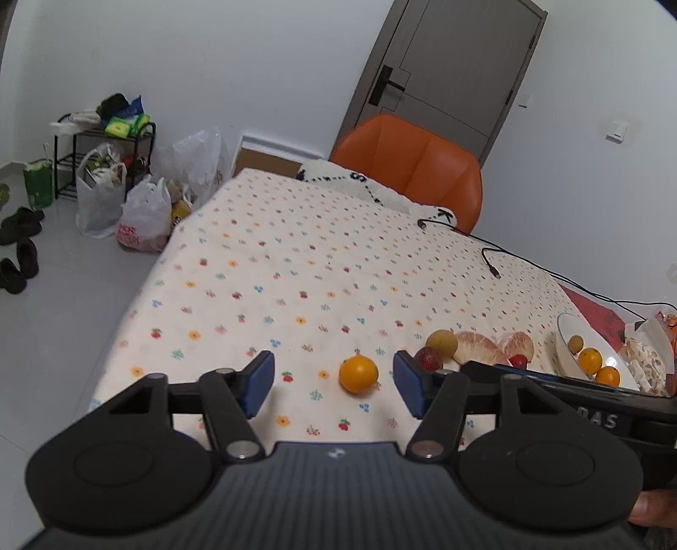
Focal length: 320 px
[request] How much distance separates the camera from pixel (367, 127), in mm? Just the number.
[reply] 898
[request] Estimate the distance that separates pixel (319, 234) and pixel (508, 161). (Unit: mm) Just the number.
[reply] 1615
[request] Is the separation between pixel (184, 402) and the camera under 200 mm? Answer yes or no.
[reply] Yes
[request] From where this photo was taken, how far away is pixel (508, 161), in mm? Just the number.
[reply] 1488
